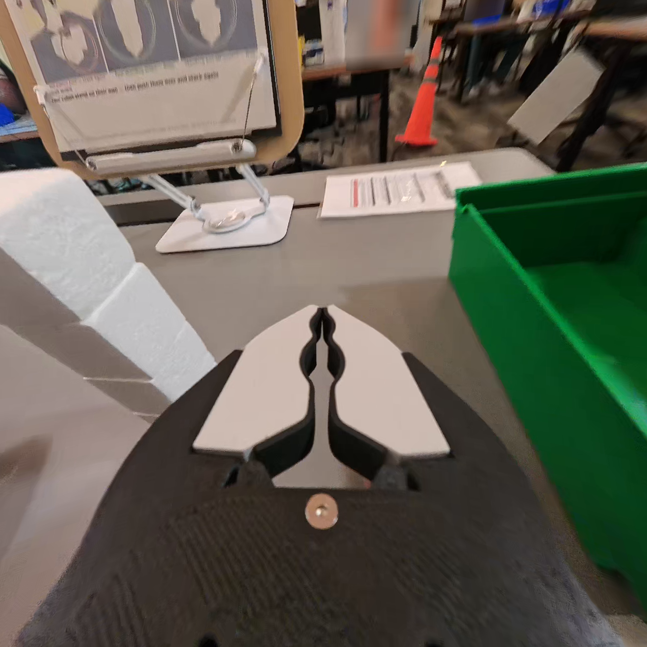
1. Which is the far one, the tilted foam column at <105, 297> or the orange cone at <422, 98>?
That's the orange cone.
2. Which one is more in the foreground, pixel <415, 549> or pixel <165, 355>?
Closer: pixel <415, 549>
3. Who's closer to the camera, pixel <488, 57> or pixel <524, 173>?
That would be pixel <524, 173>.
4. What distance separates pixel <1, 451> from the camera?
Looks like 10 in.
5. What's the distance from my viewpoint to pixel <125, 258>?
Approximately 6 in.
6. Find the distance between pixel <458, 37> and the camera.
132 in.
